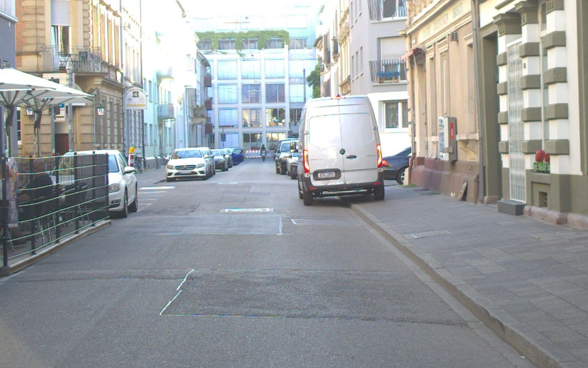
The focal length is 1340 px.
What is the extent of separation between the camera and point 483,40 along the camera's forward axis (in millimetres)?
29170

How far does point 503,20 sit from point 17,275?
13307mm

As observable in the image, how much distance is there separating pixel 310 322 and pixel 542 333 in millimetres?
2129

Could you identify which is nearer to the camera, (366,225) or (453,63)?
(366,225)

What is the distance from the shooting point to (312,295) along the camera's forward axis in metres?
14.1

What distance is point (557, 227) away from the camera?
2049cm

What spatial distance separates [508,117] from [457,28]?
623 cm

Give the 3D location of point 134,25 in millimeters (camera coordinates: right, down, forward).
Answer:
(-8254, -8138, 68826)

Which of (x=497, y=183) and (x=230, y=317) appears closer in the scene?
(x=230, y=317)

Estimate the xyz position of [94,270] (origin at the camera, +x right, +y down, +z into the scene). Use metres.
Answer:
(-2.57, 1.11, 17.26)

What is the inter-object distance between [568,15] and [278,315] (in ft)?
29.5

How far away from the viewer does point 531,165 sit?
23.0 meters

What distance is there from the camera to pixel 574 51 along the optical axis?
19722mm

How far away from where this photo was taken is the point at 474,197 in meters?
29.4

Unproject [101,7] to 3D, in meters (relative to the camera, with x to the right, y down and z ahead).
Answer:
(-8.06, -7.32, 55.83)

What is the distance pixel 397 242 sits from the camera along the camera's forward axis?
22.2m

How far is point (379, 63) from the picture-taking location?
5782cm

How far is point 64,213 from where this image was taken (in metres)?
19.4

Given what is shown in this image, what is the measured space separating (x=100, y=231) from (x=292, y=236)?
11.2 feet

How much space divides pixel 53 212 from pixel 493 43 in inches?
460

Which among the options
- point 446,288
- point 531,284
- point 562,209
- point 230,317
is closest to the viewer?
point 230,317

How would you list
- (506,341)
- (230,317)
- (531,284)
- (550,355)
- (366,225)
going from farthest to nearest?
1. (366,225)
2. (531,284)
3. (230,317)
4. (506,341)
5. (550,355)

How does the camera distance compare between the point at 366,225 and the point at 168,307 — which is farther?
the point at 366,225
